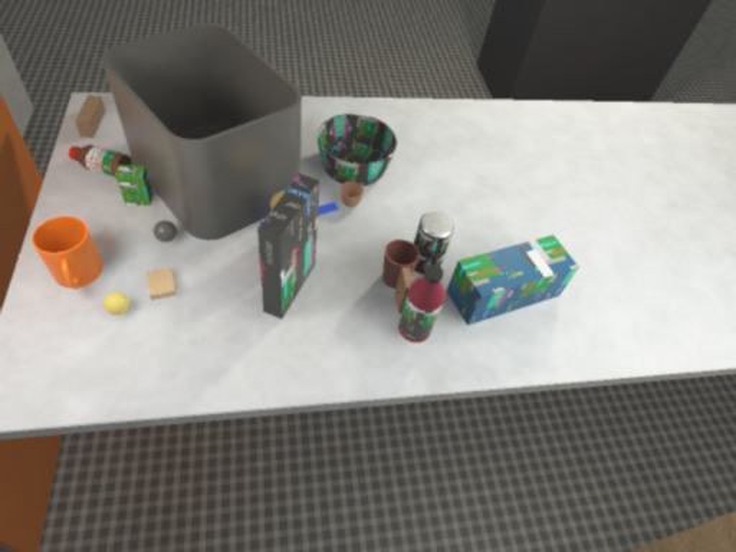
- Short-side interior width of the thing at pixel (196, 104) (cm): 24.7 centimeters
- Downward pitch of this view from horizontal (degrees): 52 degrees
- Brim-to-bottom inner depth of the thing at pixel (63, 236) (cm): 9.4 centimeters
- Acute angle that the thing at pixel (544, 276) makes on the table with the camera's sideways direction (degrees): 23 degrees
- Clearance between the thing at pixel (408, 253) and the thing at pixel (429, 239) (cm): 0.9 centimeters
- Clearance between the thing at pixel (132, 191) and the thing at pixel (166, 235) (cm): 7.8 centimeters
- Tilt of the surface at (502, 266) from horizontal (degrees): 0 degrees
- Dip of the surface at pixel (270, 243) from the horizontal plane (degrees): 90 degrees
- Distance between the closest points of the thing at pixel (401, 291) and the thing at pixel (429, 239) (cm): 6.0 centimeters
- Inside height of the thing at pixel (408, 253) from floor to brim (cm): 7.4 centimeters
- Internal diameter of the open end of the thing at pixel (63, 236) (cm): 8.1 centimeters
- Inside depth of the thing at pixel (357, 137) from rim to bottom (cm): 7.2 centimeters
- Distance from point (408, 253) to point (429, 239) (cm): 6.1 centimeters
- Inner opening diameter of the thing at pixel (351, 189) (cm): 4.7 centimeters
